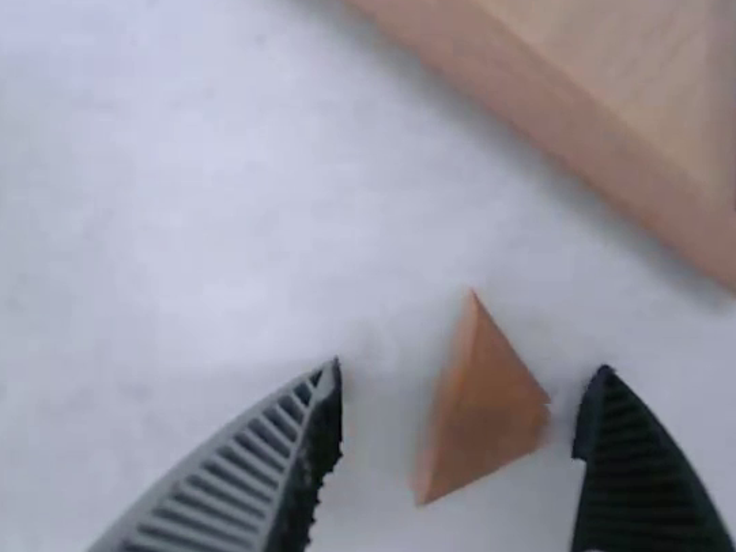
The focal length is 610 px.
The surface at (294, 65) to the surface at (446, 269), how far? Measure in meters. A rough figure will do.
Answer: 0.04 m
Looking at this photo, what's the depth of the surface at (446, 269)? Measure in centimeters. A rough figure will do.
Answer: 11 cm
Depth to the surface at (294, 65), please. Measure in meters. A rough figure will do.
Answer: 0.10 m
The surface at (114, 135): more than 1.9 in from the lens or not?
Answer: yep
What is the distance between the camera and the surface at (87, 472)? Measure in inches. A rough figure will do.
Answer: 5 in
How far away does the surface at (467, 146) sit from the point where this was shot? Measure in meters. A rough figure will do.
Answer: 0.10 m
